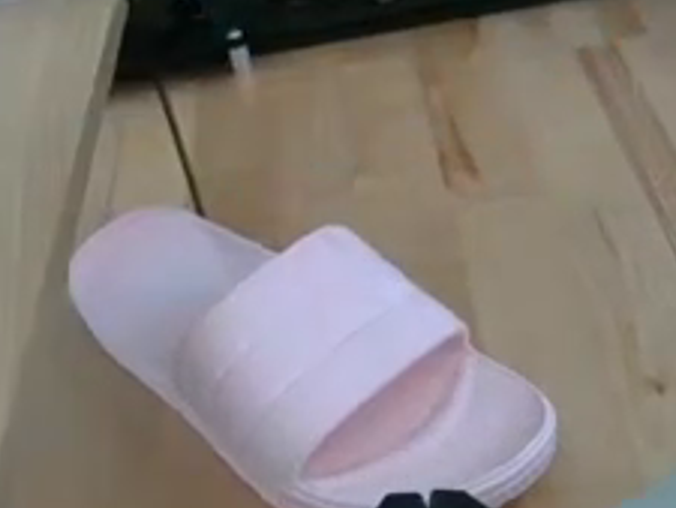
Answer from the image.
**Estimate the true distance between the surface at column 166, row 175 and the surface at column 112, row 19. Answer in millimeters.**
Roughly 190 millimeters.

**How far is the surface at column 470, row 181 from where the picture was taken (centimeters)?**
Roughly 52.9 centimeters.

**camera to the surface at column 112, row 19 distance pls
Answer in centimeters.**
Roughly 39.8 centimeters.

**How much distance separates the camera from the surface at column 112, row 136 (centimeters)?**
Roughly 62.8 centimeters.

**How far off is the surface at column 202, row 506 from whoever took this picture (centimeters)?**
Roughly 37.8 centimeters.

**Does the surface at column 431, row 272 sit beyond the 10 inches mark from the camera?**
Yes.

